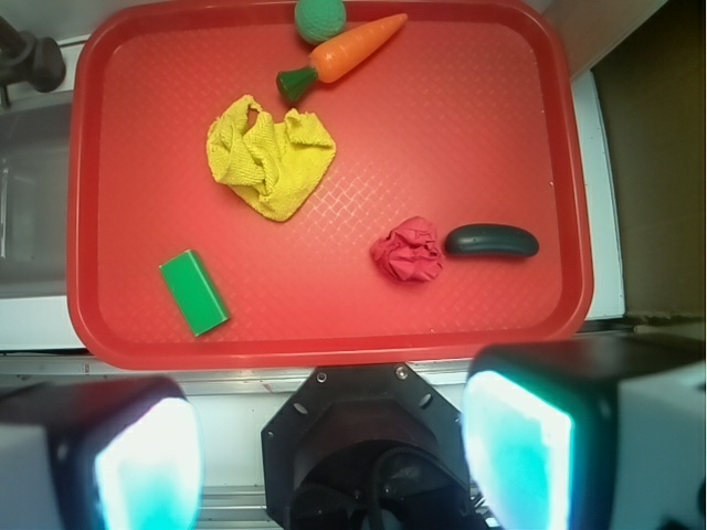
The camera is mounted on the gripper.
For this image, determine the depth of pixel (657,53). Tell me briefly.
It's roughly 23.9 centimetres from the lens.

Along the viewing direction, how far away is pixel (63,369)? Tell me briefly.
It's roughly 28.3 centimetres from the lens.

Pixel (673,35) is less than 46 centimetres from camera, true?
yes

How far does the camera sit from pixel (41,25)? Tell me briefly.
The camera is 28.3 centimetres from pixel (41,25).

